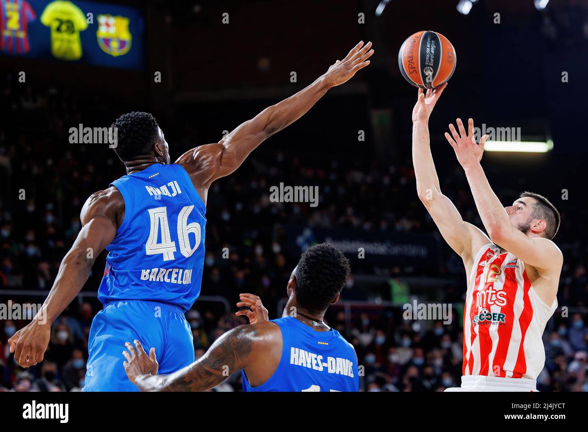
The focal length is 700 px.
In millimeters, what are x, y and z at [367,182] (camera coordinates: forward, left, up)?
(17375, -1829, 827)

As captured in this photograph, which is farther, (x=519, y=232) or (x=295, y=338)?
(x=519, y=232)

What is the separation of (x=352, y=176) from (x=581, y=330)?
6.82m

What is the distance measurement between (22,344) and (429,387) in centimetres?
845

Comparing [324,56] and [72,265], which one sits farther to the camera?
[324,56]

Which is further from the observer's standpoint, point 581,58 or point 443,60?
point 581,58

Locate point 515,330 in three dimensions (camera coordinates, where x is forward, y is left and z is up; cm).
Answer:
(368, -117, -60)

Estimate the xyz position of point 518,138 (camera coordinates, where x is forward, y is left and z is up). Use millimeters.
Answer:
(18109, -5826, 2012)

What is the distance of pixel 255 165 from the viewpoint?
16922 millimetres

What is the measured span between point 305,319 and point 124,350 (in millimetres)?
882

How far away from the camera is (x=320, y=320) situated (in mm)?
3061

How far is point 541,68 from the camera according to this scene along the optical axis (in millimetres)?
18000

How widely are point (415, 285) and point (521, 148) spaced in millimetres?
5978

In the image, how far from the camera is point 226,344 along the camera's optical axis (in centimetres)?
277

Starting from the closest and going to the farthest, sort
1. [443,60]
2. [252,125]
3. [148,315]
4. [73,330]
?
[148,315]
[252,125]
[443,60]
[73,330]

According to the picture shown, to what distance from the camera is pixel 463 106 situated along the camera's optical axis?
1864 centimetres

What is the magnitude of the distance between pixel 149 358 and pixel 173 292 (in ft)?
2.07

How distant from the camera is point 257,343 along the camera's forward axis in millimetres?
2793

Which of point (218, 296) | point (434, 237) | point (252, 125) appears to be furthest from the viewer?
point (434, 237)

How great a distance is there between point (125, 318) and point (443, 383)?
8.70 m

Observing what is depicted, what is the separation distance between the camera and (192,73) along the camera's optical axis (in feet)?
65.5

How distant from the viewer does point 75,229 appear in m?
11.6

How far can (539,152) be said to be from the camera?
18.3 m
